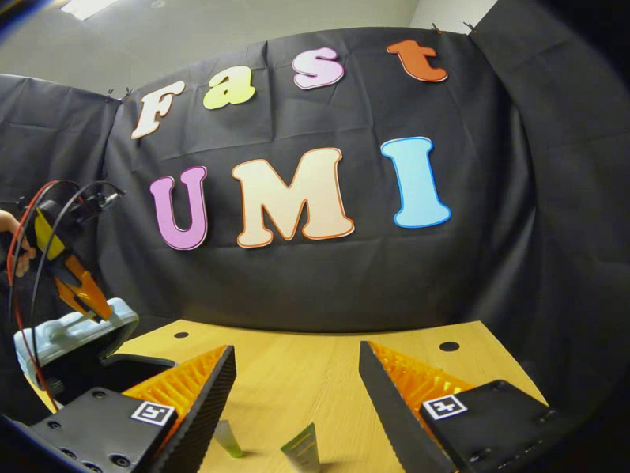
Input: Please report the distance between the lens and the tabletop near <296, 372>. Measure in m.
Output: 0.558 metres
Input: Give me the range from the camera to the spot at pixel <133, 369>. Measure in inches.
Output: 15.8 inches
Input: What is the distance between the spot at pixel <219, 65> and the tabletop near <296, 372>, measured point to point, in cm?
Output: 137.6 centimetres
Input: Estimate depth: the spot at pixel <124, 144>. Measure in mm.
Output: 936 millimetres
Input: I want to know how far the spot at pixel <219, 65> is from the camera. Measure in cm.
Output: 85.4 centimetres
